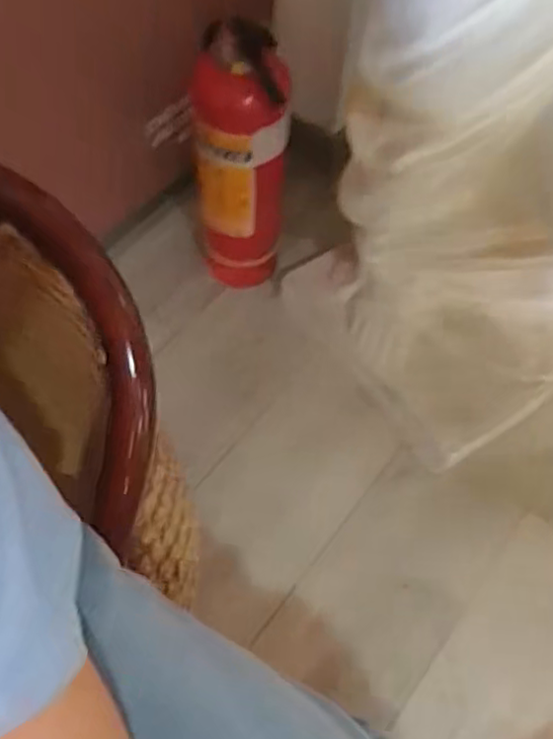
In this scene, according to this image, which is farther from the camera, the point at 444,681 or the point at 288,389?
the point at 288,389

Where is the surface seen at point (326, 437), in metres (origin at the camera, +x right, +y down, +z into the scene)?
(0.077, 0.104, 1.021)

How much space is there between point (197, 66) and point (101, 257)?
18.24 inches

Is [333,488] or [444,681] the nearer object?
[444,681]

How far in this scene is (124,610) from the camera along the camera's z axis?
1.411ft

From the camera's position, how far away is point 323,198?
101.3 cm

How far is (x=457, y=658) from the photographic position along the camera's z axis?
2.868ft

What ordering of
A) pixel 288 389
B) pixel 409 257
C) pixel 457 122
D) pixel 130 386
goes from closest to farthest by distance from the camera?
1. pixel 130 386
2. pixel 457 122
3. pixel 409 257
4. pixel 288 389

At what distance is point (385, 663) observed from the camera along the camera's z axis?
87.8cm

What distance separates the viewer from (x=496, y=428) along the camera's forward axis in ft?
3.163

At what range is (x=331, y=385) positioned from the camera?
40.26 inches

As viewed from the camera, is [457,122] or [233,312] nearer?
[457,122]

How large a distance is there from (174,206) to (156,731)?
0.850 metres

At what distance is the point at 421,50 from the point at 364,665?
2.407ft

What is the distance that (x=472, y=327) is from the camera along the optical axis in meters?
0.979

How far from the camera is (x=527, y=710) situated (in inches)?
33.60

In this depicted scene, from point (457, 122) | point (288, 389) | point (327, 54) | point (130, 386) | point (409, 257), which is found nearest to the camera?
point (130, 386)

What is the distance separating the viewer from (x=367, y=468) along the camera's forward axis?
3.259 feet

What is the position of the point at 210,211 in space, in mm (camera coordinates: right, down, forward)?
(-96, -230, 969)

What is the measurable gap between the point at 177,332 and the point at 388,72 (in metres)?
0.601

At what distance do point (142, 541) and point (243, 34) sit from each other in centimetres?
54.6

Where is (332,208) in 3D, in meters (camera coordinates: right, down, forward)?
(0.086, -0.248, 1.024)

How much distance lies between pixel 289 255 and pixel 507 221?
40.6 cm
